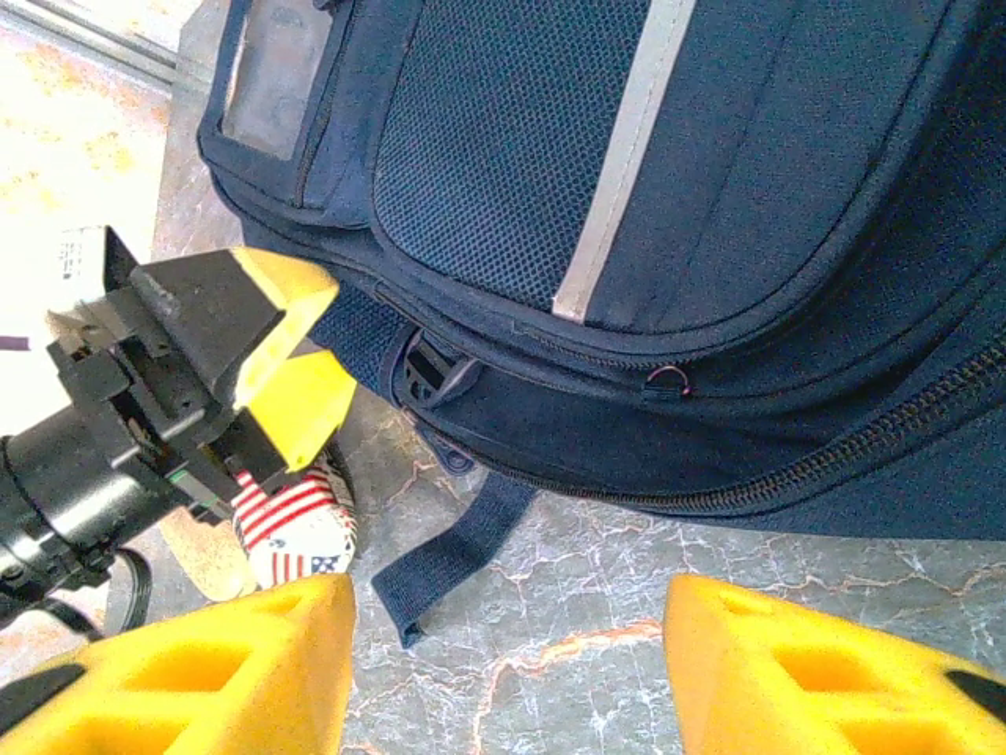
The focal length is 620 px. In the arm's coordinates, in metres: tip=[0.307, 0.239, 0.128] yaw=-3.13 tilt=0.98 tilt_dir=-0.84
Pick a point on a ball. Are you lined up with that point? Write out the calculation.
Ball: at (291, 527)
Where the gripper would land if lowered vertically: (790, 560)
Gap right in the image ≈ -0.221 m
Gap up in the image ≈ 0.005 m
Image right, in the arm's axes = (cos(yaw), sin(yaw)) = (cos(-3.13), sin(-3.13)) = (-1.000, -0.012)
Image up, in the arm's axes = (-sin(yaw), cos(yaw)) = (0.012, -1.000)
Move = gap right * image right + gap up * image up = -0.221 * (-1.000, -0.012) + 0.005 * (0.012, -1.000) = (0.221, -0.002) m
Target = tip + move = (0.307, 0.239) + (0.221, -0.002) = (0.528, 0.237) m
Length of the move = sqrt(0.221^2 + (-0.002)^2) = 0.221 m
Lined up (within 0.02 m)? 0.221 >= 0.02, so no
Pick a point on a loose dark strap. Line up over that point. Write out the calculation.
Loose dark strap: at (456, 559)
Where the gripper would land if lowered vertically: (790, 560)
Gap right in the image ≈ -0.133 m
Gap up in the image ≈ -0.006 m
Image right, in the arm's axes = (cos(yaw), sin(yaw)) = (cos(-3.13), sin(-3.13)) = (-1.000, -0.012)
Image up, in the arm's axes = (-sin(yaw), cos(yaw)) = (0.012, -1.000)
Move = gap right * image right + gap up * image up = -0.133 * (-1.000, -0.012) + (-0.006) * (0.012, -1.000) = (0.133, 0.008) m
Target = tip + move = (0.307, 0.239) + (0.133, 0.008) = (0.440, 0.247) m
Length of the move = sqrt(0.133^2 + 0.008^2) = 0.133 m
Already lined up (within 0.02 m)? 0.133 >= 0.02, so no
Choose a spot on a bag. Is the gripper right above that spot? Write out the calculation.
Bag: at (755, 189)
Where the gripper would land if lowered vertically: (790, 560)
Gap right in the image ≈ 0.024 m, after correcting for the viewing angle (in raw pixels, the point is left of the landing spot)
Gap up in the image ≈ 0.079 m
Image right, in the arm's axes = (cos(yaw), sin(yaw)) = (cos(-3.13), sin(-3.13)) = (-1.000, -0.012)
Image up, in the arm's axes = (-sin(yaw), cos(yaw)) = (0.012, -1.000)
Move = gap right * image right + gap up * image up = 0.024 * (-1.000, -0.012) + 0.079 * (0.012, -1.000) = (-0.023, -0.079) m
Target = tip + move = (0.307, 0.239) + (-0.023, -0.079) = (0.284, 0.160) m
Length of the move = sqrt((-0.023)^2 + (-0.079)^2) = 0.082 m
Lined up (within 0.02 m)? 0.082 >= 0.02, so no
